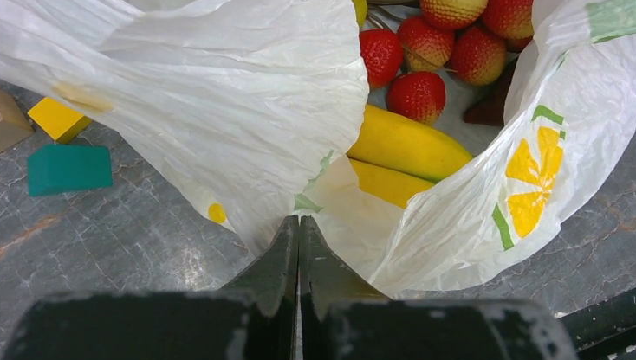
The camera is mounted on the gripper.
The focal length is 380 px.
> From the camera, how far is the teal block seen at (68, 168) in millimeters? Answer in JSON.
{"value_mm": 213}
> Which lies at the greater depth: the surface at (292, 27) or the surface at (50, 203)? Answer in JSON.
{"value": "surface at (50, 203)"}
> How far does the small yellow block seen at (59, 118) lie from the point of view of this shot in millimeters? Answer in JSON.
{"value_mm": 221}
